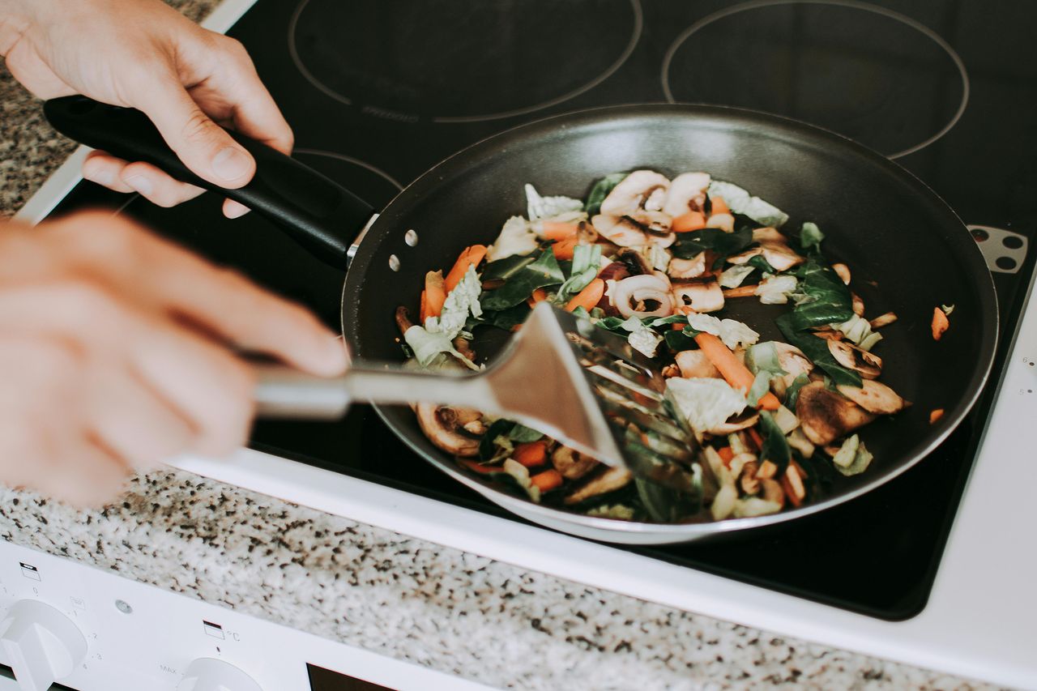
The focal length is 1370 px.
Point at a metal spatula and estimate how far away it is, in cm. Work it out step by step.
Position in the image: (530, 394)
Edge pixels: (259, 372), (673, 409)
Size in the image = sqrt((673 - 259)^2 + (409 - 372)^2) = 416 px
Real size ≈ 16.2 cm
Depth = focal length * real size / size in the image = 1370 * 16.2 / 416 = 53.4 cm
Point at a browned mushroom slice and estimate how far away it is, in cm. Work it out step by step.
Position in the image: (828, 414)
Edge pixels: (795, 405), (870, 421)
Size in the image = sqrt((870 - 795)^2 + (421 - 405)^2) = 77 px
Real size ≈ 3.3 cm
Depth = focal length * real size / size in the image = 1370 * 3.3 / 77 = 58.7 cm
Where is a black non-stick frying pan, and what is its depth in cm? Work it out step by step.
Position in the image: (626, 140)
Edge pixels: (45, 111), (996, 314)
Size in the image = sqrt((996 - 45)^2 + (314 - 111)^2) = 972 px
Real size ≈ 46.1 cm
Depth = focal length * real size / size in the image = 1370 * 46.1 / 972 = 65.0 cm
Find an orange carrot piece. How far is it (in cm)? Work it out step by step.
Position in the image: (732, 368)
Edge pixels: (697, 335), (777, 409)
Size in the image = sqrt((777 - 697)^2 + (409 - 335)^2) = 109 px
Real size ≈ 4.8 cm
Depth = focal length * real size / size in the image = 1370 * 4.8 / 109 = 60.3 cm
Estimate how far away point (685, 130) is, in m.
0.686
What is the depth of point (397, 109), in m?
0.756
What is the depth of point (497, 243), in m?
0.685
